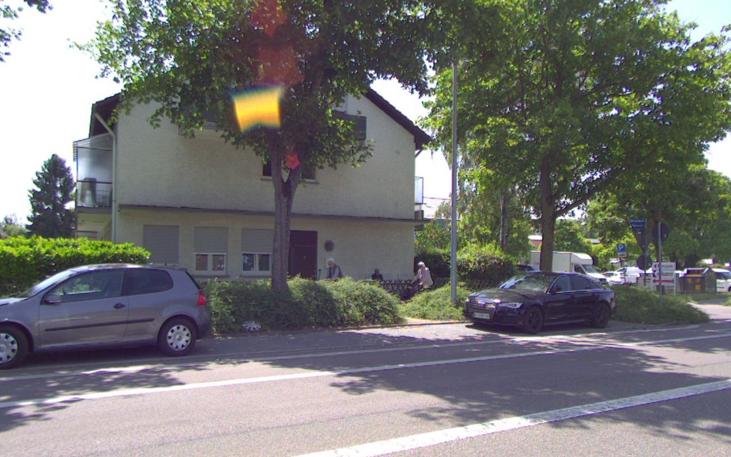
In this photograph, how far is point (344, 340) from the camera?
1112 cm

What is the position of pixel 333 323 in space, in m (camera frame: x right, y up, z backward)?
(-0.77, -2.15, -13.26)

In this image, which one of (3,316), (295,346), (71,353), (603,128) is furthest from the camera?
(603,128)

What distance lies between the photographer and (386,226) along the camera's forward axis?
24.0 metres

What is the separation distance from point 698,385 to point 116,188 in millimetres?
17513

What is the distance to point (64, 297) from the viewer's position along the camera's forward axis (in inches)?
318

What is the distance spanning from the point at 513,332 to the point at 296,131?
6644 mm

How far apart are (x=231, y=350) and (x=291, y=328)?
2.96m

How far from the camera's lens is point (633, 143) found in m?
19.9

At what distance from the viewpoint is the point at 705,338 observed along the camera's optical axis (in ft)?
40.8

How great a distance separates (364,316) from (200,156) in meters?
9.83

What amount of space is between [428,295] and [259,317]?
19.6ft

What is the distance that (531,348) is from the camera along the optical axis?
34.5ft

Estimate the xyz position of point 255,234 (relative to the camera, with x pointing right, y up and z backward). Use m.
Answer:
(-4.21, -0.22, -21.35)

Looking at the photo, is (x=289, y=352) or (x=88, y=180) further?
(x=88, y=180)

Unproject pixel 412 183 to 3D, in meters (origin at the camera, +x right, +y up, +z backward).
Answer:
(1.93, 1.82, -24.64)

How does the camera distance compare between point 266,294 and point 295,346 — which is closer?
point 295,346

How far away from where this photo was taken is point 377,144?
24.0 meters

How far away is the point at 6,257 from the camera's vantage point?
43.1 ft

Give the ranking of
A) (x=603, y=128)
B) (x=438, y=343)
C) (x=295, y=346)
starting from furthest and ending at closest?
(x=603, y=128) → (x=438, y=343) → (x=295, y=346)

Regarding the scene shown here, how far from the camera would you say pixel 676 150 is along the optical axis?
1948 cm

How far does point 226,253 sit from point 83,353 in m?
12.1
